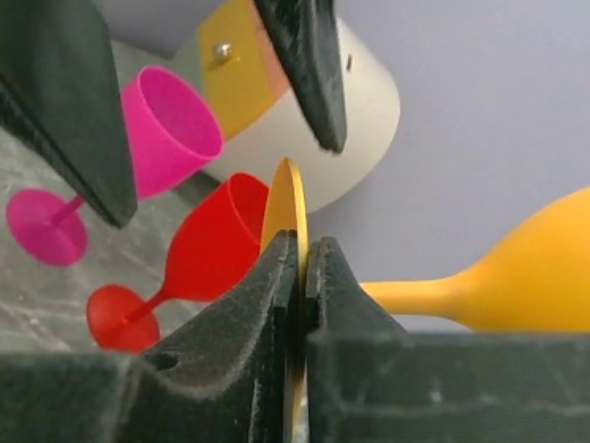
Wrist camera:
which of the spot at (65, 203) and the spot at (533, 87) does the camera see from farther away
Answer: The spot at (533, 87)
Given the spot at (470, 301) and the spot at (113, 299), return the one closer to the camera.
Answer: The spot at (470, 301)
Of the spot at (260, 140) and the spot at (132, 119), which one is farther from the camera?
Answer: The spot at (260, 140)
From where this photo was taken, how far away is the spot at (554, 279)?
Answer: Approximately 16.6 cm
